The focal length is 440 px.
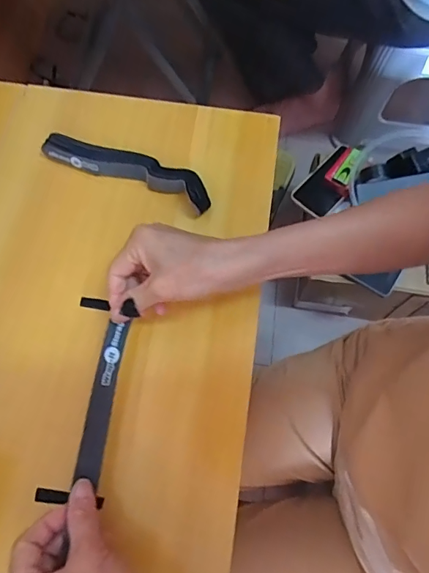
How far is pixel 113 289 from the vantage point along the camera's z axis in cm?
37.3

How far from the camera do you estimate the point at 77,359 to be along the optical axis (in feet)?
1.438

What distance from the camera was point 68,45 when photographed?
1309 millimetres

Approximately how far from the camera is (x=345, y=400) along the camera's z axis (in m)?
0.447

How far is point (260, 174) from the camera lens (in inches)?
19.52

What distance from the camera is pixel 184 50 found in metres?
1.119

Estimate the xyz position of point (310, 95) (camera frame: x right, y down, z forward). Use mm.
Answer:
(230, -461, 1054)

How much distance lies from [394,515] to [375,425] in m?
0.063

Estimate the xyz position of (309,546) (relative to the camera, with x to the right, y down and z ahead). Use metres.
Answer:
(0.093, 0.254, 0.448)

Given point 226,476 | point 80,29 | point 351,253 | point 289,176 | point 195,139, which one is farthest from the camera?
point 80,29

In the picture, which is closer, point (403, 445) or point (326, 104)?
point (403, 445)

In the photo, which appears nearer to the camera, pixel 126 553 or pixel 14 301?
pixel 126 553

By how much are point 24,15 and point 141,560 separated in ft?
4.512

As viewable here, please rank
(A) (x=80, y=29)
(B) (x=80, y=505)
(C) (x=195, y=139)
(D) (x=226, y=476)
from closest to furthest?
(B) (x=80, y=505) < (D) (x=226, y=476) < (C) (x=195, y=139) < (A) (x=80, y=29)

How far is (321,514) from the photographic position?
477 mm

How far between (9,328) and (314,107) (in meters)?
0.932

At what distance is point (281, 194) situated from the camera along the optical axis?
3.308ft

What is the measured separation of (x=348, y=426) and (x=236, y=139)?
1.061ft

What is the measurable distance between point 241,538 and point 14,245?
0.366m

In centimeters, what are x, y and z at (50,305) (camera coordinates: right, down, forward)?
(-16.1, 1.8, 43.7)

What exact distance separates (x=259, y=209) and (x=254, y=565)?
0.354m

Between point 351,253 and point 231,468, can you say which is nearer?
point 351,253

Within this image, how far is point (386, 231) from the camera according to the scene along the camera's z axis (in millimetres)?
357
